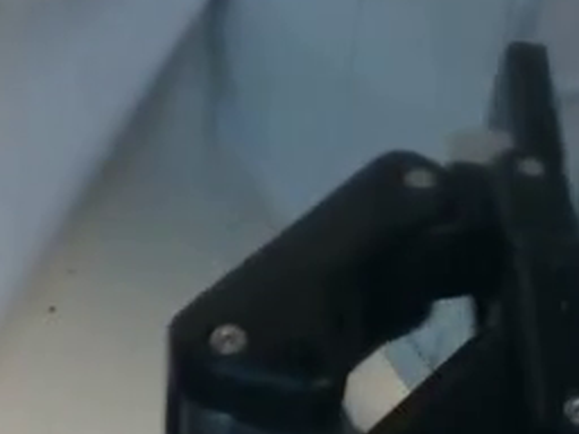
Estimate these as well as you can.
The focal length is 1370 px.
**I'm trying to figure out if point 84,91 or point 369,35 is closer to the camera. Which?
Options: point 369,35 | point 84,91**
point 369,35

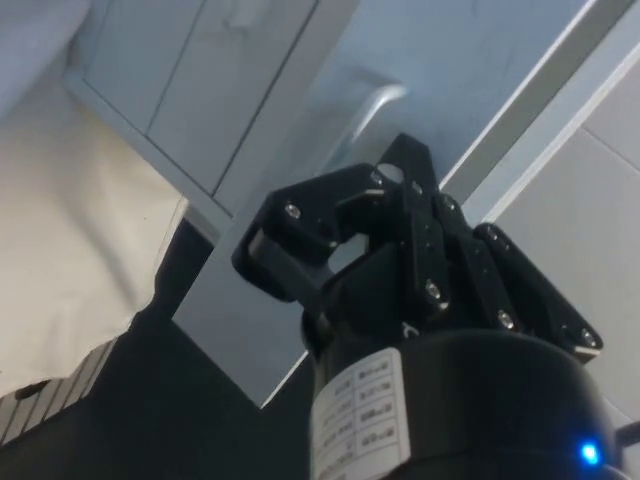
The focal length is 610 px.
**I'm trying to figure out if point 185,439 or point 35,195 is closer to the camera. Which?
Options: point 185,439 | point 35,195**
point 35,195

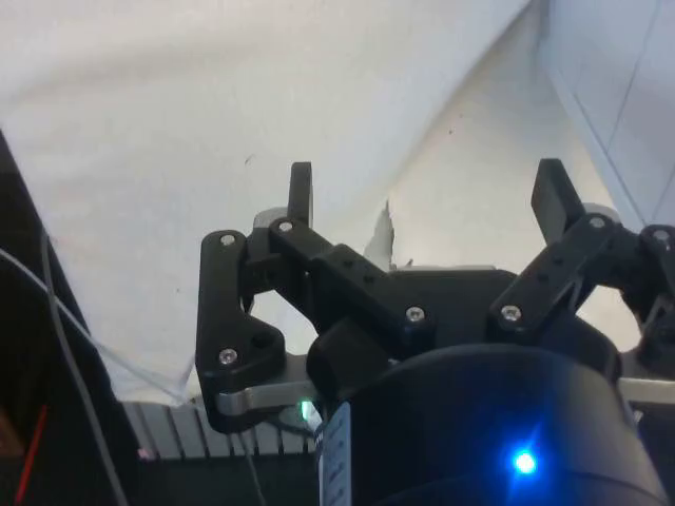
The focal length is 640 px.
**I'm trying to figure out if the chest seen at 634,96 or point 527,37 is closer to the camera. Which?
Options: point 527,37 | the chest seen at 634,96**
the chest seen at 634,96

